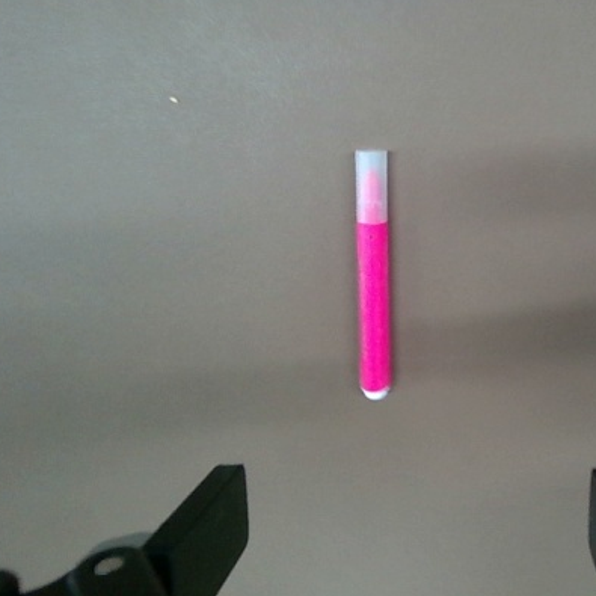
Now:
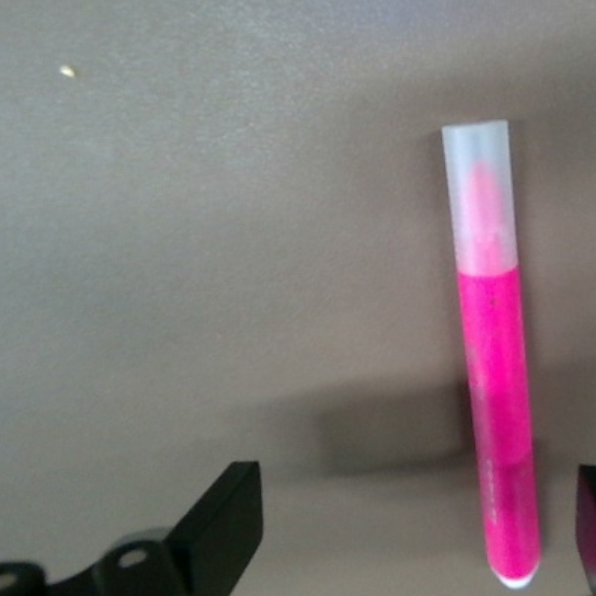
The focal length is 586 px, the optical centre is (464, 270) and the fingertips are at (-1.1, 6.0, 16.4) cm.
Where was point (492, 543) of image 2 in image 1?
[363, 372]
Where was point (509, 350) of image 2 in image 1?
[378, 264]
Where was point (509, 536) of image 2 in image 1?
[372, 362]
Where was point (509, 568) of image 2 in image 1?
[371, 384]
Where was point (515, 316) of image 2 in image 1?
[383, 248]
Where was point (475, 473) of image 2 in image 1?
[359, 333]
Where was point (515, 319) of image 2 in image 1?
[383, 250]
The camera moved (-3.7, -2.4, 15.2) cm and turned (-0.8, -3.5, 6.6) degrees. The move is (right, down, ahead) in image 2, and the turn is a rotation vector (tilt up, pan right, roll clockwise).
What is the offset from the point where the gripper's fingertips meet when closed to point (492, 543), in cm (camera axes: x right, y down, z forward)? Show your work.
Same point in image 1: (363, 372)
Lens distortion: small
Corrected for the turn = (363, 372) rotated by (0.8, 3.5, -6.6) degrees = (411, 372)
Shift in y = 372 - 543 = -171 px
Pixels from centre = 372 - 270 = 102 px
Depth = (focal length * move down - pixels from centre * move ahead) / shift = (586 * (-2.4) - 102 * 15.2) / (-171) = (-1406.4 - 1550.4) / (-171) = -2956.8 / (-171) = 17.3 cm
Right of the camera = (x - centre x) * depth / focal length = (492 - 464) * 17.3 / 586 = 0.8 cm
Down from the camera = (y - centre y) * depth / focal length = (543 - 270) * 17.3 / 586 = 8.1 cm
From the fingertips = (right, down, depth) - fingertips = (0.8, 8.1, 17.3) - (-1.1, 6.0, 16.4) = (1.9, 2.1, 0.9) cm
Is that point where the fingertips would close? no
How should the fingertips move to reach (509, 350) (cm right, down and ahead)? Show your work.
Same point in image 1: (378, 264)
Lens distortion: small
Corrected for the turn = (378, 264) rotated by (0.8, 3.5, -6.6) degrees = (414, 264)
Shift in x = 414 - 509 = -95 px
Pixels from centre = 414 - 464 = -50 px
Depth = (focal length * move right - pixels from centre * move ahead) / shift = (586 * (-3.7) - (-50) * 15.2) / (-95) = (-2168.2 - (-760)) / (-95) = -1408.2 / (-95) = 14.8 cm
Right of the camera = (x - centre x) * depth / focal length = (509 - 464) * 14.8 / 586 = 1.1 cm
Down from the camera = (y - centre y) * depth / focal length = (350 - 270) * 14.8 / 586 = 2.0 cm
From the fingertips = (right, down, depth) - fingertips = (1.1, 2.0, 14.8) - (-1.1, 6.0, 16.4) = (2.2, -4.0, -1.6) cm
Is that point where the fingertips would close? no
